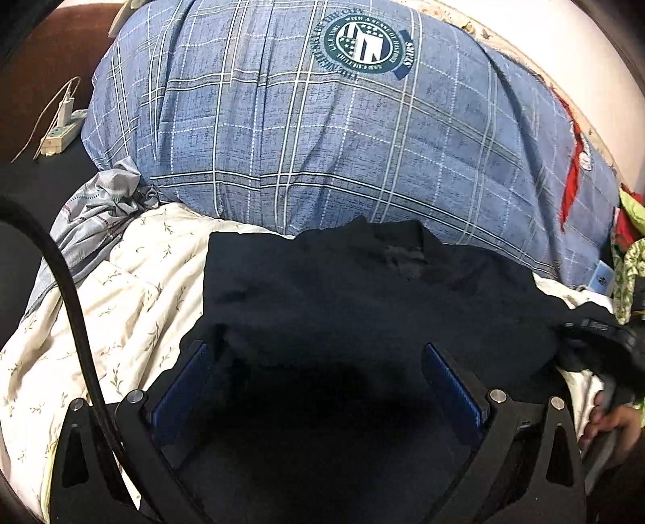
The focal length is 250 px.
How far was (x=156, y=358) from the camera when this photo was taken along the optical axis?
0.174 m

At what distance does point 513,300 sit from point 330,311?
265 millimetres

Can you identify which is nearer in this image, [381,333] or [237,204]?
[381,333]

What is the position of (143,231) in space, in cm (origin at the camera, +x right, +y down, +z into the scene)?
(-24.6, -5.6, 28.3)

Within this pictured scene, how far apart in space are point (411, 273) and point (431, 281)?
0.026 metres

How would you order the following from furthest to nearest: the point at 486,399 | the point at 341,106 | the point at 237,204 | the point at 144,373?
the point at 237,204 → the point at 341,106 → the point at 144,373 → the point at 486,399

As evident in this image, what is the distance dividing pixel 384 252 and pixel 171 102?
0.387 meters

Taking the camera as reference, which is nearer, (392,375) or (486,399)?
(486,399)

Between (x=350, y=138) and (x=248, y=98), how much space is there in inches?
6.14

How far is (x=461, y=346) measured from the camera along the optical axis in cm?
20.9

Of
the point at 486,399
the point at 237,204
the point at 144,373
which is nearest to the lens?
the point at 486,399

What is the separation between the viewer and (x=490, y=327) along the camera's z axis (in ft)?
0.756

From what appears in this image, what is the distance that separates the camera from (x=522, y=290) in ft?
0.920

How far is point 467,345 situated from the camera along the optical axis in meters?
0.210

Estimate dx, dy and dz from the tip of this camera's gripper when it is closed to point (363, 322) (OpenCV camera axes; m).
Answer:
(0.040, 0.010, 0.083)

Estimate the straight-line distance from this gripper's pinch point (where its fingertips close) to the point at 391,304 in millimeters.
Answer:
128

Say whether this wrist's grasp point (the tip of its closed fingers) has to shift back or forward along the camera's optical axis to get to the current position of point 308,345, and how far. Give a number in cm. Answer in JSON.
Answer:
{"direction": "forward", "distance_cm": 6.0}

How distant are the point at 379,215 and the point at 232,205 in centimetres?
21.8

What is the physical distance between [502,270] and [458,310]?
0.149 m

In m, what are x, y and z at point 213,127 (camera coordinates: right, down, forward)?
(-0.151, -0.205, 0.290)

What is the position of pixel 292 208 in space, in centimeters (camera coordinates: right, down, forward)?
(-3.8, -9.0, 34.9)

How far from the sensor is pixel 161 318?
19.1 cm

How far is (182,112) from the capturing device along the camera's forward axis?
0.897ft

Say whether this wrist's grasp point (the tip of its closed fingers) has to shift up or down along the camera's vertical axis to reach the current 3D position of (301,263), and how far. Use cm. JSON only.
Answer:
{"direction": "up", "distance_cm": 4.2}

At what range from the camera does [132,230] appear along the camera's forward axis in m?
0.284

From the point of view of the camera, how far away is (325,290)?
234 mm

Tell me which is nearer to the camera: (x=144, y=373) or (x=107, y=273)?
(x=144, y=373)
